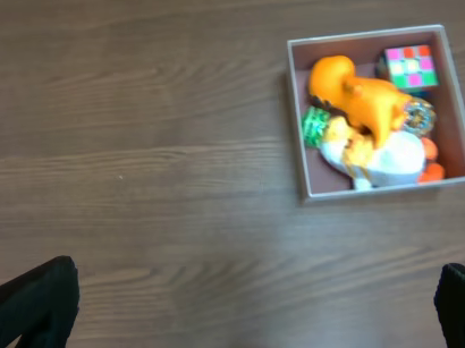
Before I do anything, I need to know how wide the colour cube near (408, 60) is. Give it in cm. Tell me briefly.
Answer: My estimate is 5.9 cm.
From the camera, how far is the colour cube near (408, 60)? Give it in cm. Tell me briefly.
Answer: Roughly 47.2 cm from the viewpoint.
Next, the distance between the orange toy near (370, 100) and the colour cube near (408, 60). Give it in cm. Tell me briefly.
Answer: approx 9.0 cm
